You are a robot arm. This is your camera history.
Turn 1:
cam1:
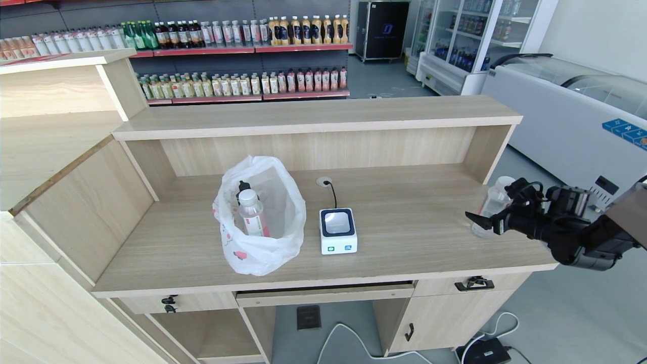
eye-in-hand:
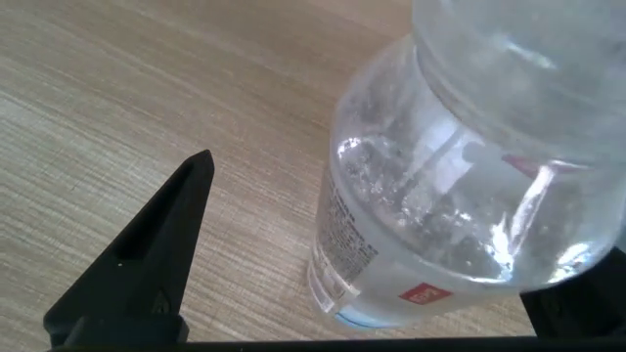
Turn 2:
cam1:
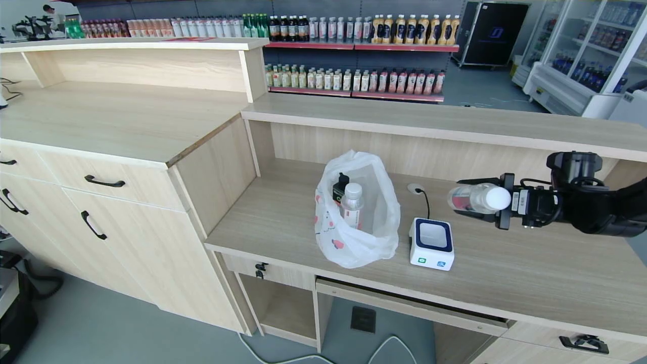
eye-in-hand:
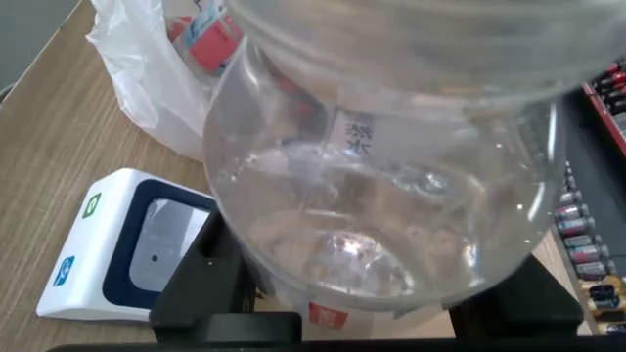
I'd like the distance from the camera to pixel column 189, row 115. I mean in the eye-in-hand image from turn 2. Close to 0.283 metres.
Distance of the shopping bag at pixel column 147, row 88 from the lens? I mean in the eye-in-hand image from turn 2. That's 0.259 metres.
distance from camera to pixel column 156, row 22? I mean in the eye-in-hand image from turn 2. Estimated at 0.218 metres.
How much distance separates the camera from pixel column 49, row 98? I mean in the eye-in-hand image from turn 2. Roughly 0.270 metres from the viewpoint.
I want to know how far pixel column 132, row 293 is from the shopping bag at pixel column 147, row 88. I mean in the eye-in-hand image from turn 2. Looks like 0.158 metres.
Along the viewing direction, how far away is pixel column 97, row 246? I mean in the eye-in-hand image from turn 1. Looks like 0.204 metres.
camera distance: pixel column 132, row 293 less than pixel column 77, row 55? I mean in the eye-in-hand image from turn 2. Yes.
